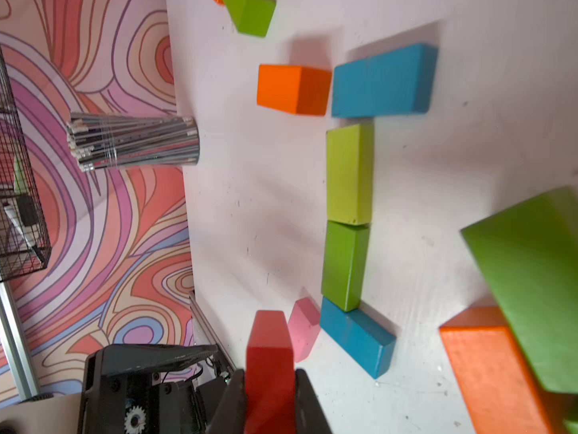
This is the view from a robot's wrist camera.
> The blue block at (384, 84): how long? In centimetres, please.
Approx. 6.0 cm.
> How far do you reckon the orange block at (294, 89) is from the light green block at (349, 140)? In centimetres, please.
Approx. 5.5 cm.
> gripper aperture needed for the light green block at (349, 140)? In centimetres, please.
Approx. 3.1 cm.
